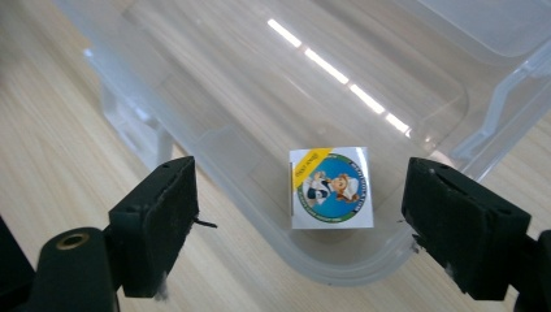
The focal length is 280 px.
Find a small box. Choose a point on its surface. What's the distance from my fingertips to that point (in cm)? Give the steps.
Where the fingertips would meet: at (297, 172), depth ≈ 11.2 cm
Small box: at (332, 204), depth ≈ 15.5 cm
Forward = object depth - fingertip depth = 15.5 - 11.2 = 4.3 cm
Right of the fingertips ≈ 2.2 cm
Down from the fingertips ≈ 2.0 cm
Distance = √(forward² + right² + down²) = √(4.3² + 2.2² + 2.0²) = 5.2 cm
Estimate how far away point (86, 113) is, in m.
0.264
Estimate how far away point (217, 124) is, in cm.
24.6
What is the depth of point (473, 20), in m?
0.238
